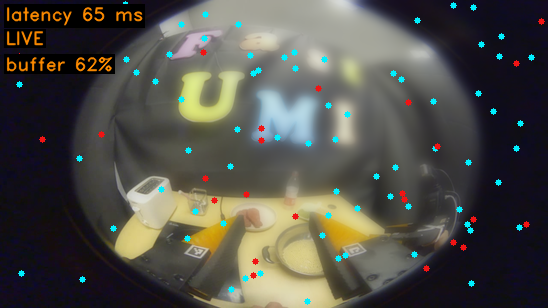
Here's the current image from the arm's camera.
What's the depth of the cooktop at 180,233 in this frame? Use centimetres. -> Around 32.4 cm
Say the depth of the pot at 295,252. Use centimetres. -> Around 35.8 cm
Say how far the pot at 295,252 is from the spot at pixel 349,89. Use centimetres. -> Around 110.1 cm
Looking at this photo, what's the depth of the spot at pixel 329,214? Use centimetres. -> Around 62.2 cm
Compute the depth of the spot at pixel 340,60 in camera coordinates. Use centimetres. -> Around 69.9 cm
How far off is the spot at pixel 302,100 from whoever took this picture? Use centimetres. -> Around 69.9 cm
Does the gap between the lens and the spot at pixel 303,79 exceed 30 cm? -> Yes
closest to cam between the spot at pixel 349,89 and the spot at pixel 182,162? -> The spot at pixel 182,162
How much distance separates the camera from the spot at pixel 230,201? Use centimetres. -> Around 69.4 cm
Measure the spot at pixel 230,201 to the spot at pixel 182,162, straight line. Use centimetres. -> Around 36.5 cm
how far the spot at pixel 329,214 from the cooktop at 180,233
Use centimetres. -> Around 70.1 cm
